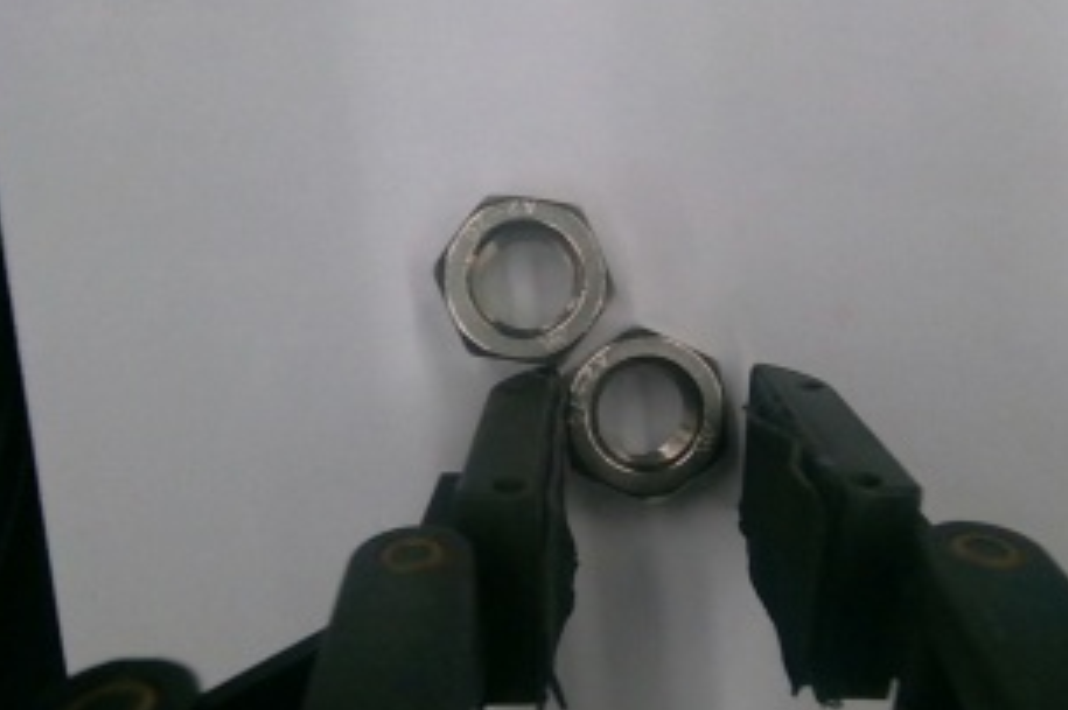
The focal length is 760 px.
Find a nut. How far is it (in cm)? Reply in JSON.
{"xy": [495, 337], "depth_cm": 9.7}
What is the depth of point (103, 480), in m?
0.108
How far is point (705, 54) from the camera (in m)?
0.107
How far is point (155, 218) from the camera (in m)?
0.106
